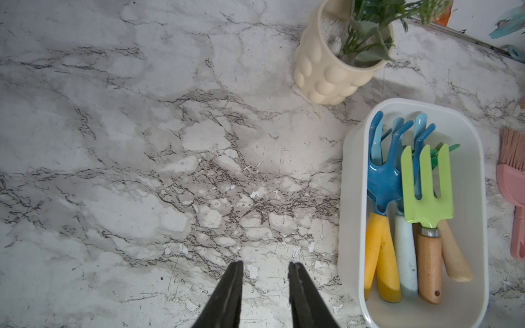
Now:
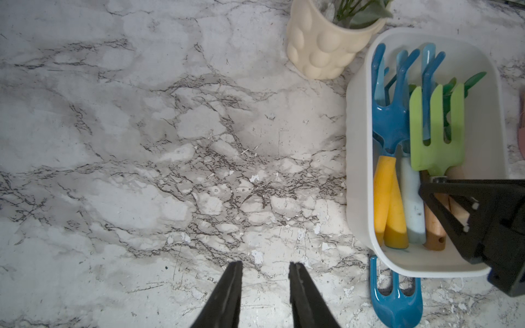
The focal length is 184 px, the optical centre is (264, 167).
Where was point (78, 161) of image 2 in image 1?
[80, 165]
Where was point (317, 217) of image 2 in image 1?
[311, 236]
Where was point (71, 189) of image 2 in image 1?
[70, 193]
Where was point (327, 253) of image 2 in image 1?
[320, 271]
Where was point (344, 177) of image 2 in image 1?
[339, 199]
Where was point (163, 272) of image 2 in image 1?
[158, 282]
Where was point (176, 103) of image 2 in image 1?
[183, 115]
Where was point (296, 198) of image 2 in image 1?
[293, 216]
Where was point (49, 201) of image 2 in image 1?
[45, 204]
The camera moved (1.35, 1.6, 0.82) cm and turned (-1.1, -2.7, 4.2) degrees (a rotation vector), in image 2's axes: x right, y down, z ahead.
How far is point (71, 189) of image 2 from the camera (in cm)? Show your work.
In image 1: (70, 193)
Lens distortion: small
Corrected for the turn = (70, 193) rotated by (1.1, 2.7, -4.2) degrees = (90, 201)
Disparity in x = 90 - 71 = 19 px
Pixels from centre = 90 - 264 = -174 px
Depth = (focal length * move right - pixels from centre * move ahead) / disparity = (184 * 1.35 - (-174) * 0.82) / 19 = (248.4 - (-142.68)) / 19 = 391.08 / 19 = 20.6 cm
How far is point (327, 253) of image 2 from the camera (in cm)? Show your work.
In image 1: (320, 271)
Lens distortion: small, but non-square pixels can throw off triangulation
Estimated depth: about 23.5 cm
